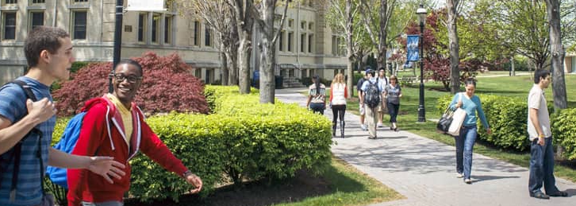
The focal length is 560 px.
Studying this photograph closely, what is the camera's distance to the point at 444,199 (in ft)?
26.0

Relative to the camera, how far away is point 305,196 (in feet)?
25.9

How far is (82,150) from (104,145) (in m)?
0.15

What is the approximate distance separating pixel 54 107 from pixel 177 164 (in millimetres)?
1358

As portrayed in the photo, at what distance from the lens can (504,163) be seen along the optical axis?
11.1 metres

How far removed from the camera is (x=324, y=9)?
48.8m

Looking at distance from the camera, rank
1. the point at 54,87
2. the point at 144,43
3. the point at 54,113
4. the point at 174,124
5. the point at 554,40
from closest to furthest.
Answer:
1. the point at 54,113
2. the point at 174,124
3. the point at 554,40
4. the point at 54,87
5. the point at 144,43

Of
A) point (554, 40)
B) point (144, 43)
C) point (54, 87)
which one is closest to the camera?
point (554, 40)

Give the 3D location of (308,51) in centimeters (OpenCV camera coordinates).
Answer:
(175, -449, 4887)

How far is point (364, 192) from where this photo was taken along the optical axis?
815cm

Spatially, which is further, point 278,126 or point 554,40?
point 554,40

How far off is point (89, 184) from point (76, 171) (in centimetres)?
12

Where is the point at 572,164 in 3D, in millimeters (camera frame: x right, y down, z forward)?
(5488, 1179, 10992)

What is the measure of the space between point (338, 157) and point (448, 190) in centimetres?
320

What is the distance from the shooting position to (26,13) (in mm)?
30931

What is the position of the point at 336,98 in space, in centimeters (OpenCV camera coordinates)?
(124, -12, 1429)

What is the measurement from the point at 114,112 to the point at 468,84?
7.29 meters

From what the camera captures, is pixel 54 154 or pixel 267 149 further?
pixel 267 149

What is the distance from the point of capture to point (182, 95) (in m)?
12.8

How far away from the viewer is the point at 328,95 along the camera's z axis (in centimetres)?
3439

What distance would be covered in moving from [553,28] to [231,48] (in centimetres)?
1511

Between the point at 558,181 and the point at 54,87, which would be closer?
the point at 558,181

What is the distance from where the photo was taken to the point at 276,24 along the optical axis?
41601 mm
